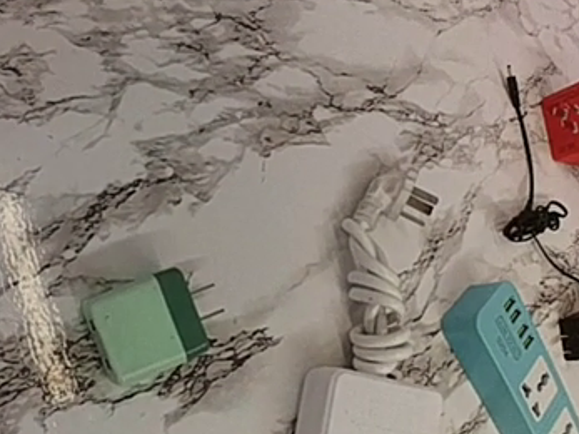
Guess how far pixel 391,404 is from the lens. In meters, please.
0.278 m

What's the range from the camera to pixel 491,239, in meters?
0.392 m

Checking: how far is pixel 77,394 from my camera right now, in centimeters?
23.3 cm

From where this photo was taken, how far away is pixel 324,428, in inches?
10.2 in

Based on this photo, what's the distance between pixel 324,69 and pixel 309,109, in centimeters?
3.4 cm

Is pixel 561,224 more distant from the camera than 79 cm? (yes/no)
no

